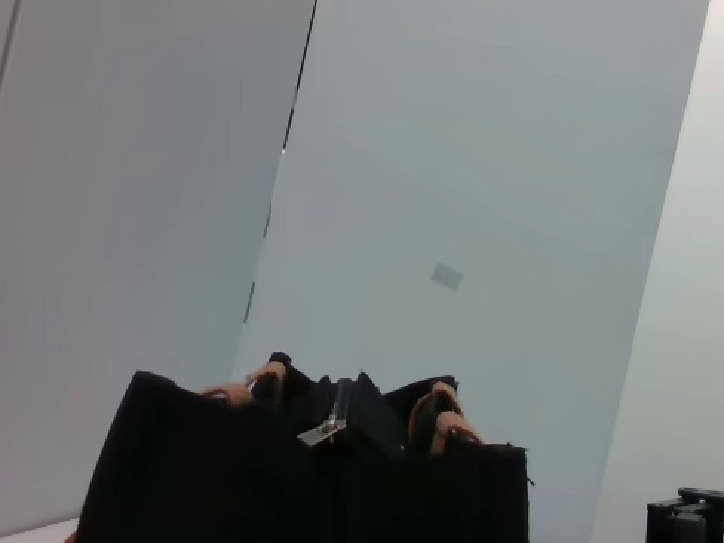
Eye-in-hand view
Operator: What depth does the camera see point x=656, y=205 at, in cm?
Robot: 91.8 centimeters
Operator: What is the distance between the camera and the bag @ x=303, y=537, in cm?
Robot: 29.3 centimeters
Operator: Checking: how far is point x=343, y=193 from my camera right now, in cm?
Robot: 98.3 centimeters
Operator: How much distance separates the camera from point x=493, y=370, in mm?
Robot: 937 millimeters
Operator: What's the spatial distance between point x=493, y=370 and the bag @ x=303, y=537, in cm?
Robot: 66.3 centimeters
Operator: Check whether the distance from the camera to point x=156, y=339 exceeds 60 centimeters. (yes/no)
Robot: Yes
